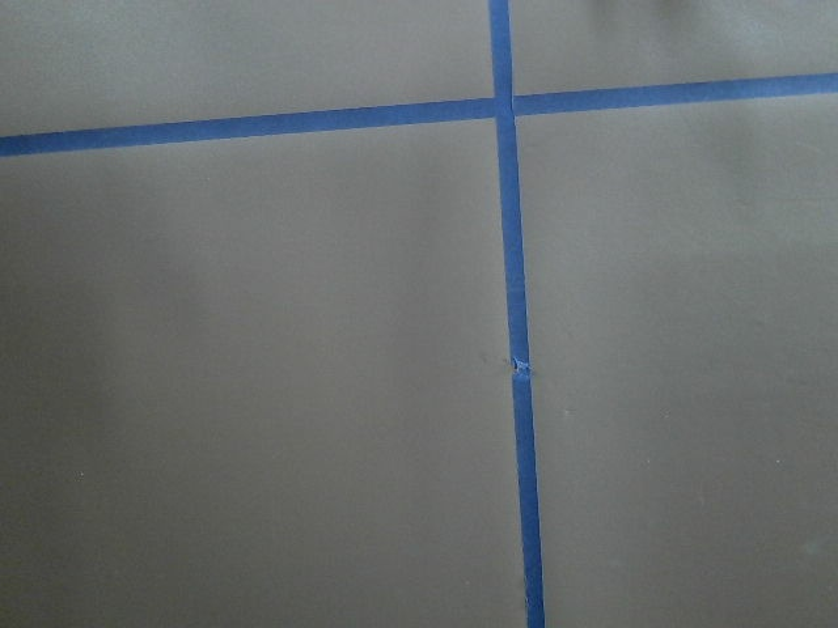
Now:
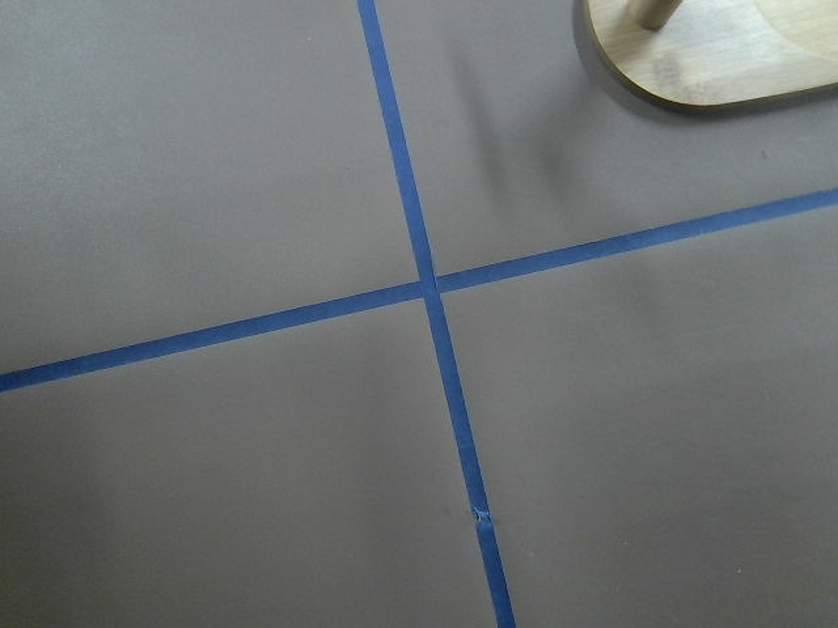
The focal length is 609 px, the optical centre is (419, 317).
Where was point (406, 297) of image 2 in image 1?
[476, 114]
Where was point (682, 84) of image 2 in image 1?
out of view
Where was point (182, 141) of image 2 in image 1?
out of view
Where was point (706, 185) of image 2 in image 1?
[835, 37]
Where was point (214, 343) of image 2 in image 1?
[252, 135]
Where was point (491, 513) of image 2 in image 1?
[531, 365]
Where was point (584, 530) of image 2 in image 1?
[626, 396]
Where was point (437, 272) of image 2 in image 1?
[516, 91]
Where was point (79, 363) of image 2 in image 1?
[98, 135]
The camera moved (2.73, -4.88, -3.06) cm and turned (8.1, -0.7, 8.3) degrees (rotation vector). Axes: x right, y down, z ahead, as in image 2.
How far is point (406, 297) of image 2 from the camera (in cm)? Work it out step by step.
In image 1: (476, 114)
Lens distortion: small
With the camera's turn undone = (476, 114) rotated by (-8.1, 0.7, -8.3) degrees = (459, 199)
Disparity in y = 199 - 297 = -98 px
Pixels from centre = 199 - 317 = -118 px
Depth = (focal length * move down - pixels from centre * move ahead) / disparity = (609 * (-4.88) - (-118) * (-3.06)) / (-98) = (-2971.92 - 361.08) / (-98) = -3333 / (-98) = 34.0 cm
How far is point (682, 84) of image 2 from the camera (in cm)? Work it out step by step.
In image 1: out of view, so can't triangulate
Depth: about 34.6 cm
